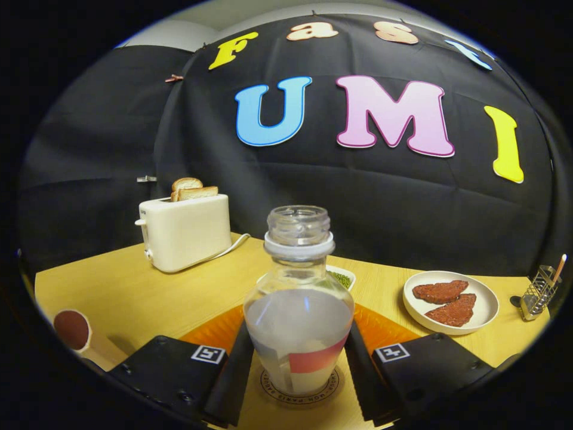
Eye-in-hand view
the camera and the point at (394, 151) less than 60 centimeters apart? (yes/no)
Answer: yes
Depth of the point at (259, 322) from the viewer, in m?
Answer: 0.085 meters
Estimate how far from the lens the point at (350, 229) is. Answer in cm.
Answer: 53.1 centimeters
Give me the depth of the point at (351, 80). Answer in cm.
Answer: 45.0 centimeters
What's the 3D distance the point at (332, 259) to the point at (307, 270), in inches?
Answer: 15.6 inches
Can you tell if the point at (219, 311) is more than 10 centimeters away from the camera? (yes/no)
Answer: yes
